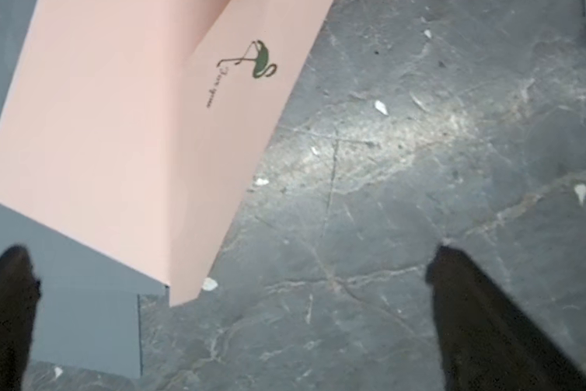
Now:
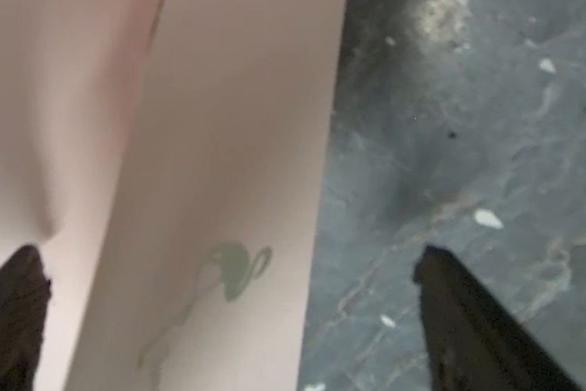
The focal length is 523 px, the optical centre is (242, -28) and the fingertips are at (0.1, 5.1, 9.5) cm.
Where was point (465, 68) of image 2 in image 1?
[391, 21]
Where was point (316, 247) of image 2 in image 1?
[294, 90]
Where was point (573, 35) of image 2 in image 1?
[442, 22]
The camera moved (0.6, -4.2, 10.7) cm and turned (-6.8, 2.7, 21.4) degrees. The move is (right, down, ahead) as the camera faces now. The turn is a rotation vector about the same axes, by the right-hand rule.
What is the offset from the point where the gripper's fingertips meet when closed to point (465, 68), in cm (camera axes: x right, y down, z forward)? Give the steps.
Same point in image 1: (391, 21)
Lens distortion: small
Corrected for the turn = (391, 21) rotated by (6.8, -2.7, -21.4) degrees = (362, -93)
Disparity in y = -93 - 68 = -161 px
Pixels from centre = -93 - (-28) = -65 px
Depth = (focal length · move down - pixels from centre · move ahead) / disparity = (523 · (-4.2) - (-65) · 10.7) / (-161) = (-2196.6 - (-695.5)) / (-161) = -1501.1 / (-161) = 9.3 cm
Right of the camera = (x - centre x) · depth / focal length = (465 - 242) · 9.3 / 523 = 4.0 cm
Down from the camera = (y - centre y) · depth / focal length = (68 - (-28)) · 9.3 / 523 = 1.7 cm
From the fingertips = (right, down, depth) - fingertips = (4.0, 1.7, 9.3) - (0.1, 5.1, 9.5) = (3.9, -3.4, -0.2) cm
Between the fingers? no
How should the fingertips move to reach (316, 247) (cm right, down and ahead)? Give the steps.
Same point in image 1: (294, 90)
Lens distortion: small
Corrected for the turn = (294, 90) rotated by (6.8, -2.7, -21.4) degrees = (296, 5)
Disparity in y = 5 - 247 = -242 px
Pixels from centre = 5 - (-28) = 33 px
Depth = (focal length · move down - pixels from centre · move ahead) / disparity = (523 · (-4.2) - 33 · 10.7) / (-242) = (-2196.6 - 353.1) / (-242) = -2549.7 / (-242) = 10.5 cm
Right of the camera ≈ 1.5 cm
Down from the camera ≈ 5.2 cm
From the fingertips = (right, down, depth) - fingertips = (1.5, 5.2, 10.5) - (0.1, 5.1, 9.5) = (1.4, 0.1, 1.0) cm
Between the fingers? maybe
